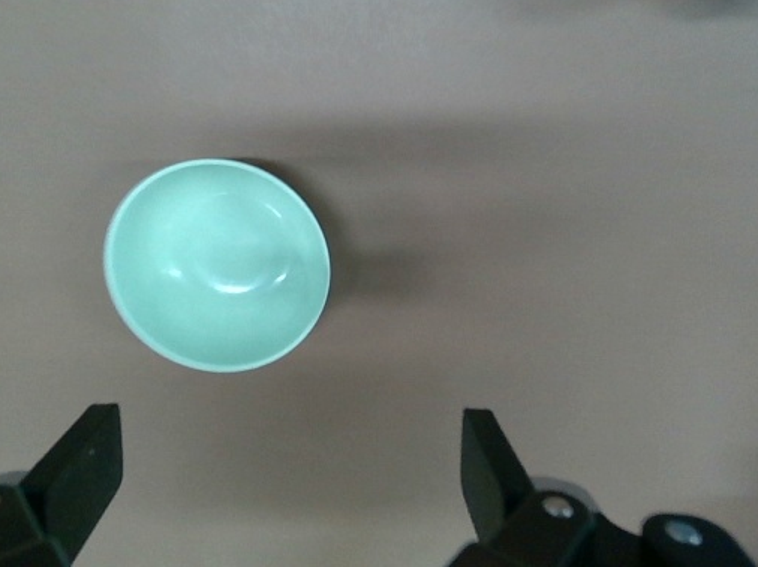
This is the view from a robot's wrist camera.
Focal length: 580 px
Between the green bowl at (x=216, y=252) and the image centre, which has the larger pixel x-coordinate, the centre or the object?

The centre.

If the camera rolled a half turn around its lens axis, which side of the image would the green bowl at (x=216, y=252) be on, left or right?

Right.

